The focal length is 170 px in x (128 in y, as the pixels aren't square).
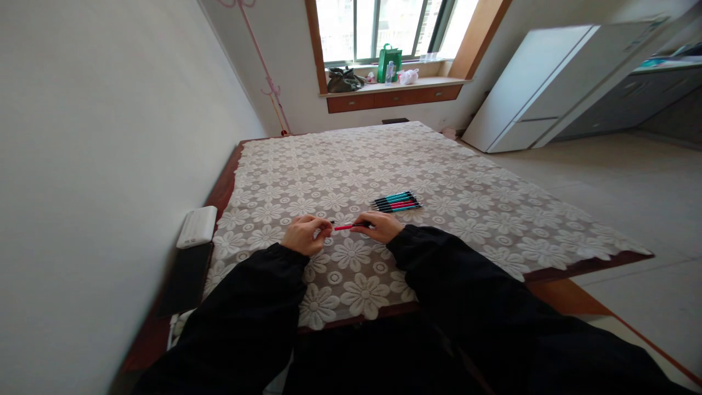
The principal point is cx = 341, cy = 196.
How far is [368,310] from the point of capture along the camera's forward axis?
29.7 cm

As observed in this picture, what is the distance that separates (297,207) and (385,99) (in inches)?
72.02

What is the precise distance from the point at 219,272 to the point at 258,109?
1.66 meters

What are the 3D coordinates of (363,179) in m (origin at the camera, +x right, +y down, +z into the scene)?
(0.073, -0.076, 0.567)

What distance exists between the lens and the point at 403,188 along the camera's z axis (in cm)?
52.4

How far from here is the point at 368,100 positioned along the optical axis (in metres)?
1.63

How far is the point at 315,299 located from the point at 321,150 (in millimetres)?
668

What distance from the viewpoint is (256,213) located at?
1.591 feet

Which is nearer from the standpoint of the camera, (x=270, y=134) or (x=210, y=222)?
(x=210, y=222)

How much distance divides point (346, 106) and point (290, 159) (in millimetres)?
1388

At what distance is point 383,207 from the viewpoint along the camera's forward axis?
0.46 metres

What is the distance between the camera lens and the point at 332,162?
65.8 cm

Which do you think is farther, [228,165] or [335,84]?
[335,84]

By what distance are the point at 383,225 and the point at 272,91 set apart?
163.5 cm

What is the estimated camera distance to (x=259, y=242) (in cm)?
41.2

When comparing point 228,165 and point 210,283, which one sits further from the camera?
point 228,165

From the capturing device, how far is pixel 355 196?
509 millimetres

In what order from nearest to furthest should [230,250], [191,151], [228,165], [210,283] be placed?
[210,283] → [230,250] → [191,151] → [228,165]

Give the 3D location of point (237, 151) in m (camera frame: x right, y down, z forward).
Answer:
(-0.489, -0.280, 0.793)

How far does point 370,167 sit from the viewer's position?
2.030 feet

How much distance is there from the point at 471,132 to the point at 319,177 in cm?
222.5

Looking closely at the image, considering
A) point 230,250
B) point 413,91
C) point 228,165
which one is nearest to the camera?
point 230,250

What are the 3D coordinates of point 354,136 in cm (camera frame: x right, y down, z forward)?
(6.4, -39.1, 83.4)
